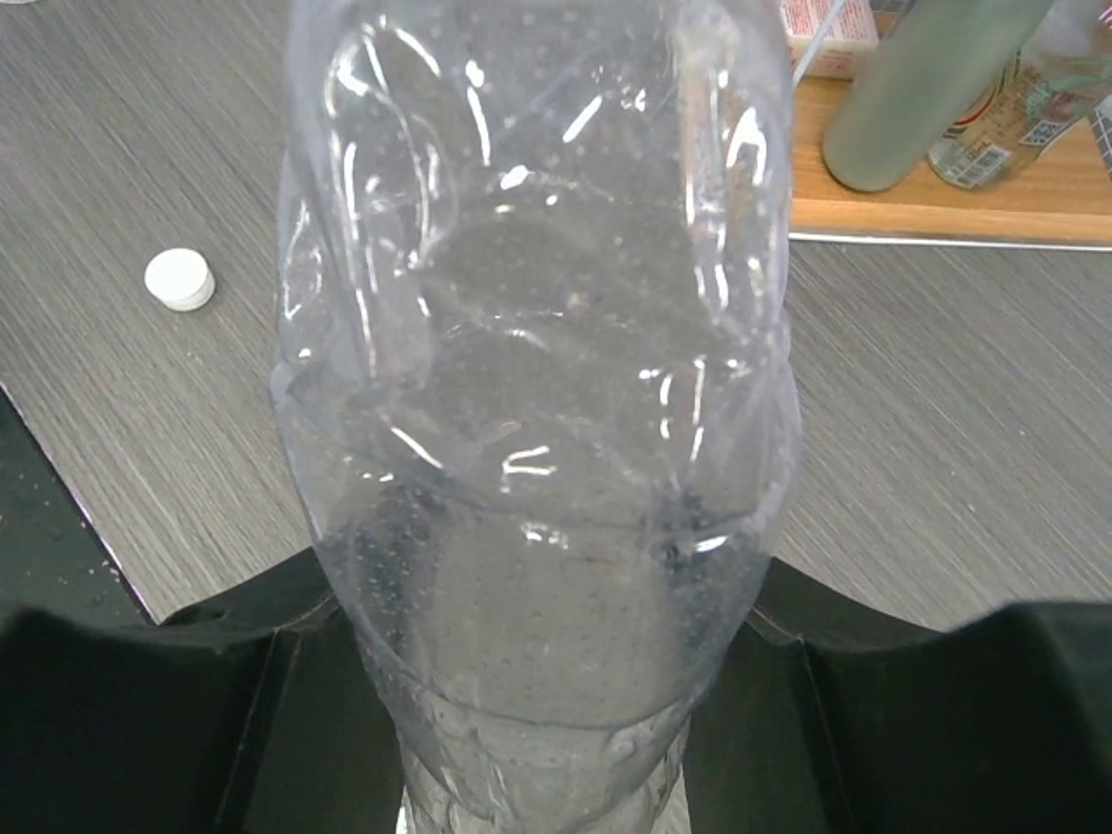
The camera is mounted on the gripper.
If a divider were set up midway between the white cap at pixel 179,278 and the bottle at pixel 947,47, which compartment would the white cap at pixel 179,278 end up in, from the camera's view: left or right?
Left
Which way should the wrist shift in the image, left or right, to go from hovering above the white cap at pixel 179,278 to hovering above the bottle at pixel 947,47?
Right
